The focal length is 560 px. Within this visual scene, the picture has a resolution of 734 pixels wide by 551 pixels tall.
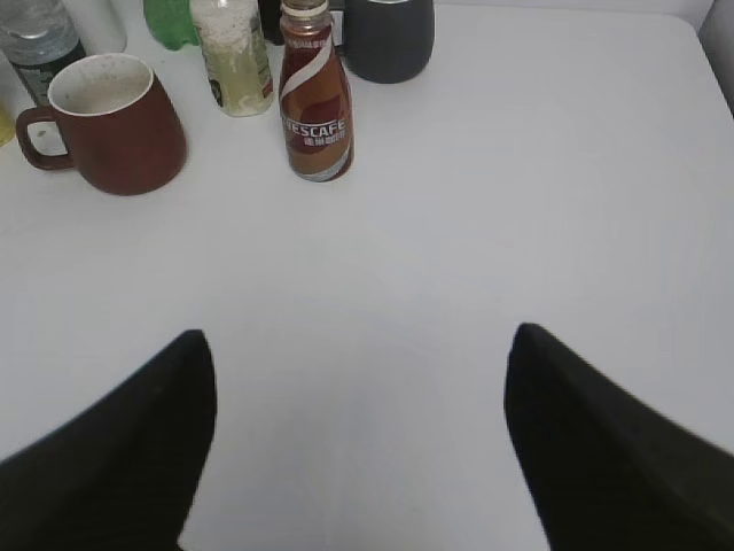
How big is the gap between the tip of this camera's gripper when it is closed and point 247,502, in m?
0.244

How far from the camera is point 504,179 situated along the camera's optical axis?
0.470m

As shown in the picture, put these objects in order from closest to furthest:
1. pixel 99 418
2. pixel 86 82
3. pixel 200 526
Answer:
pixel 99 418, pixel 200 526, pixel 86 82

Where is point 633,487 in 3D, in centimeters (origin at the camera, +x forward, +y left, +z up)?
(6.9, -3.2, -2.8)

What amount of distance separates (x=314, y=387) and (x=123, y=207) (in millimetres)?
224

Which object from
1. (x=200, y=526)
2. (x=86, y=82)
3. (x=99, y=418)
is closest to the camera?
(x=99, y=418)

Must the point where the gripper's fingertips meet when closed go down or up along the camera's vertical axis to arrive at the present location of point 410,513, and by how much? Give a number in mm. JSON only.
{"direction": "down", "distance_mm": 121}

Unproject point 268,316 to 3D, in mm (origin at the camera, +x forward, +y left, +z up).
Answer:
(395, 71, -43)

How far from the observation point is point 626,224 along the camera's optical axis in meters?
0.441

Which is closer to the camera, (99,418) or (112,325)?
(99,418)

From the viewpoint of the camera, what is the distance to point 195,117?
522 mm

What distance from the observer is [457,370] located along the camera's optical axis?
0.369 metres

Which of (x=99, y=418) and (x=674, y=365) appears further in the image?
(x=674, y=365)

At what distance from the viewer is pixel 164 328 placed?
389 millimetres

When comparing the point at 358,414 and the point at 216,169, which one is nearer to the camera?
the point at 358,414

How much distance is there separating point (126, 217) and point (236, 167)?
0.319 ft

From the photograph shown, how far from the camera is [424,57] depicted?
1.770ft

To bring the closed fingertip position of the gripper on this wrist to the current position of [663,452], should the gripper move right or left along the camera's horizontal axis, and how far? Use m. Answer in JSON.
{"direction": "right", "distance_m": 0.039}

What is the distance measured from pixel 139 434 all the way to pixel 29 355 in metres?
0.353

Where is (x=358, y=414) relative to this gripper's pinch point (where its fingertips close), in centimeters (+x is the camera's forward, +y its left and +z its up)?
(23.2, 0.6, -7.5)

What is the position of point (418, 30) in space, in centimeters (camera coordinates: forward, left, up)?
(51.0, -4.4, 20.2)

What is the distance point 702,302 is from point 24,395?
0.459 meters

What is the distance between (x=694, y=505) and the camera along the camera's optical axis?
6.1cm

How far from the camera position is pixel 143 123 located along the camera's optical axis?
41.9cm

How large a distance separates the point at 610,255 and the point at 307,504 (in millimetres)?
276

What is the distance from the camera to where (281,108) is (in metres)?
0.428

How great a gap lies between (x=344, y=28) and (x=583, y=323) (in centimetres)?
34.2
